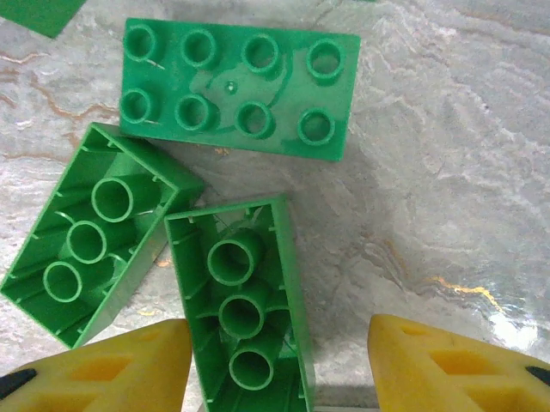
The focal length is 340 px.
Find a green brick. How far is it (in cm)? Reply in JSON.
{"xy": [234, 253], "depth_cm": 10.4}
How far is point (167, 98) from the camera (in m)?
0.091
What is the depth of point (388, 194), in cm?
10.4
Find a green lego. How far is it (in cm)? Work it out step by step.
Position in the image: (260, 89)
Opposite edges: (123, 71), (350, 98)
Size in pixels = √((350 − 123)² + (98 − 71)²) = 229 px
Real size ≈ 6.2 cm
Distance from the camera = focal length × real size / size in pixels = 340 × 6.2 / 229 = 9.2 cm
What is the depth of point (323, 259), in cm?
11.0
